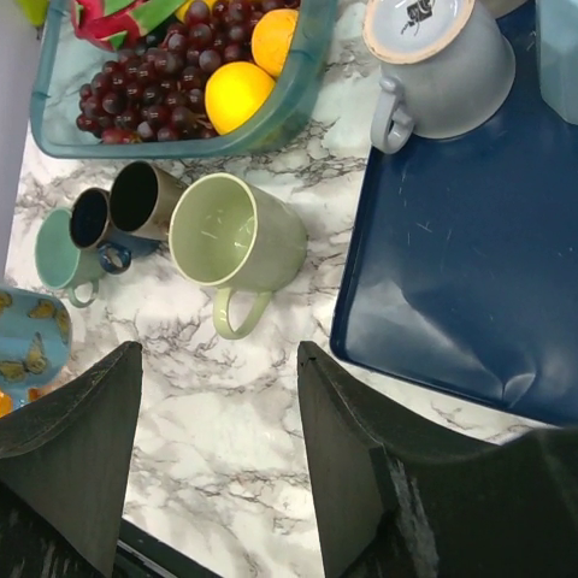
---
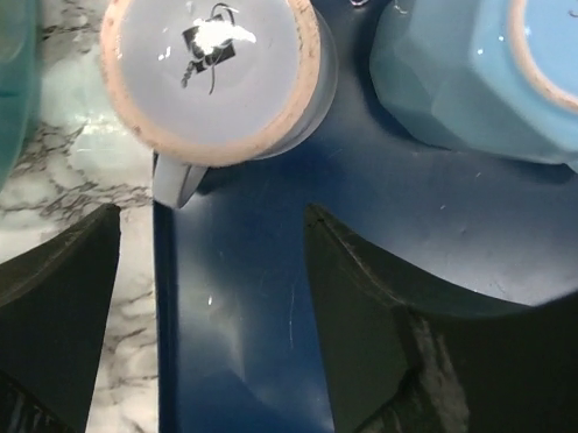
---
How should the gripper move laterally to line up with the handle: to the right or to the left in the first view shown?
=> right
